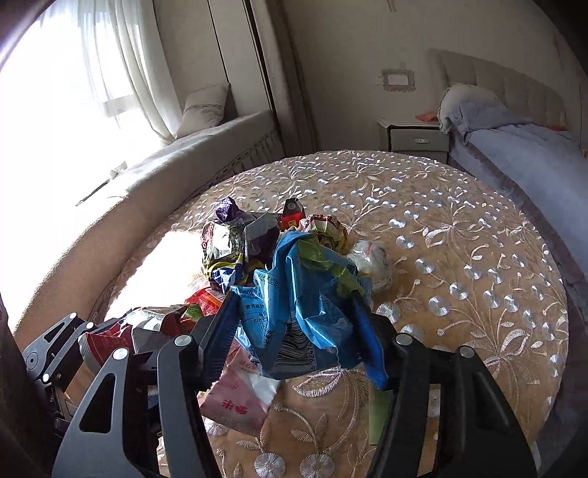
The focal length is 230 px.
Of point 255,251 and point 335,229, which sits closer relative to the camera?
point 255,251

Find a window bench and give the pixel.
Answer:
[191, 154]

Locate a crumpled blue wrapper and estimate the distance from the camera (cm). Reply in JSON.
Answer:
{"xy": [297, 305], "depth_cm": 9.3}

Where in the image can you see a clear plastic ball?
(371, 259)

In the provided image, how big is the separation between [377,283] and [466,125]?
1.45 meters

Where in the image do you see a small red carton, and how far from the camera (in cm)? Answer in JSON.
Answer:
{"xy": [291, 215], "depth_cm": 26.0}

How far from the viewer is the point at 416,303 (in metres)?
0.20

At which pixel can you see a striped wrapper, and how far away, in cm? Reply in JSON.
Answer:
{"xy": [326, 229], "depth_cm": 22.4}

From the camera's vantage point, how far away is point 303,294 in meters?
0.10

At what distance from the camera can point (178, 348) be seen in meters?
0.07

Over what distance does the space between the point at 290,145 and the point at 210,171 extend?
0.84 m

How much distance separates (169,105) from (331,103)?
4.083 ft

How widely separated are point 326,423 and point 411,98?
2.00 metres

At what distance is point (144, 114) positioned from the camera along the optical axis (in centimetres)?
103.5

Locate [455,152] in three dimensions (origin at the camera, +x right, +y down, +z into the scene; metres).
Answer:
(1.089, -0.597, 1.145)

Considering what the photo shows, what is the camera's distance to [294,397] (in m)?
0.15

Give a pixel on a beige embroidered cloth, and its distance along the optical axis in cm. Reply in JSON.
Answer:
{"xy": [459, 265], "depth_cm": 21.5}

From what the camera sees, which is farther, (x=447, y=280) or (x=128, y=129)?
(x=128, y=129)

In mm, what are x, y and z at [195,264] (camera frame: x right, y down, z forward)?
(-148, 35, 321)

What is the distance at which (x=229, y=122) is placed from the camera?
1.07m

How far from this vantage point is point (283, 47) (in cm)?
105.5

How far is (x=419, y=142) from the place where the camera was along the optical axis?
1233 mm

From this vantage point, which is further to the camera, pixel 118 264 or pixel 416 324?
pixel 118 264
